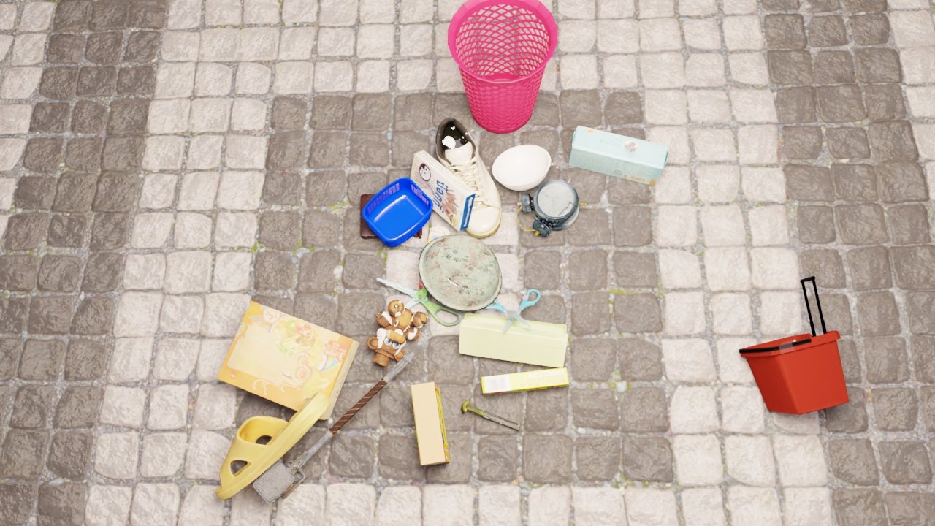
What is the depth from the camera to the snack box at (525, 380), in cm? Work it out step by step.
Opposite edges: (481, 386), (568, 376)
Actual size across the view ≈ 14.9 cm
Apparent size = √((568 − 481)² + (386 − 376)²) = 88 px
Focal length ≈ 670 px
Depth = focal length × actual size / apparent size = 670 × 14.9 / 88 = 113.4 cm
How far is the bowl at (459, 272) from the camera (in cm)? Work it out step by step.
Opposite edges: (419, 272), (501, 272)
Actual size across the view ≈ 14.5 cm
Apparent size = 501 − 419 = 82 px
Depth = focal length × actual size / apparent size = 670 × 14.5 / 82 = 118.5 cm
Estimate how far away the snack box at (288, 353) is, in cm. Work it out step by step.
Opposite edges: (233, 339), (343, 383)
Actual size across the view ≈ 20.5 cm
Apparent size = √((343 − 233)² + (383 − 339)²) = 118 px
Depth = focal length × actual size / apparent size = 670 × 20.5 / 118 = 116.4 cm
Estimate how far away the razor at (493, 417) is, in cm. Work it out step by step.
Opposite edges: (461, 406), (520, 425)
Actual size across the view ≈ 10.7 cm
Apparent size = √((520 − 461)² + (425 − 406)²) = 62 px
Depth = focal length × actual size / apparent size = 670 × 10.7 / 62 = 115.6 cm
